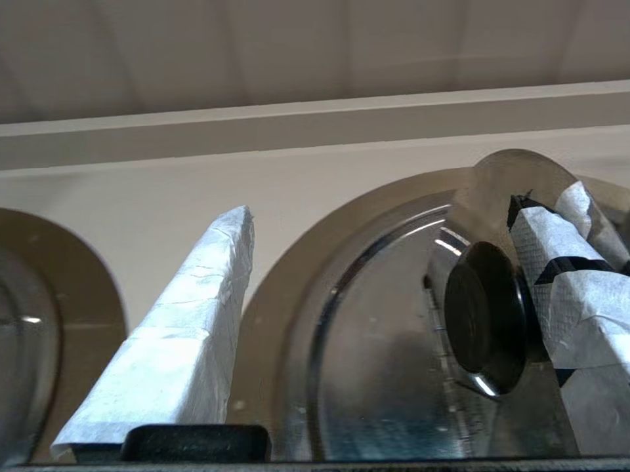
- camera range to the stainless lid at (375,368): 19.3 centimetres
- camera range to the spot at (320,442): 17.5 centimetres
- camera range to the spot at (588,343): 7.8 centimetres
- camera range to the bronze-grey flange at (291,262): 22.9 centimetres
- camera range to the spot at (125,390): 7.0 centimetres
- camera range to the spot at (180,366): 7.4 centimetres
